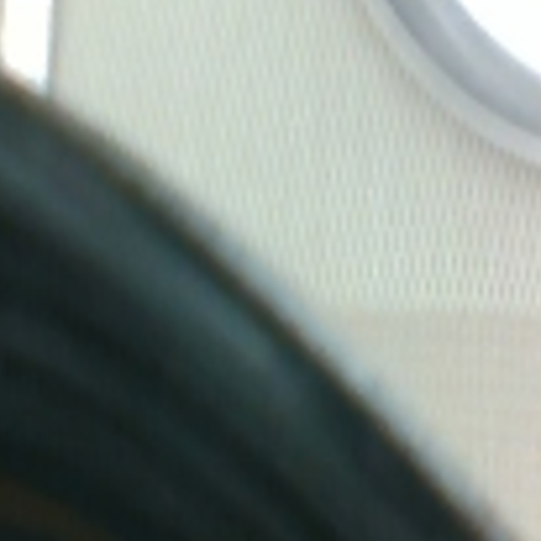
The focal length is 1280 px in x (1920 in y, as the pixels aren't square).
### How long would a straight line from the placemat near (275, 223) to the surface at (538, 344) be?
0.073 metres

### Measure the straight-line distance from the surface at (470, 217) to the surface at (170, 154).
0.083 metres

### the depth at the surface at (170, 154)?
0.359 metres

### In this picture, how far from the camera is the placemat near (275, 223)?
0.353 metres

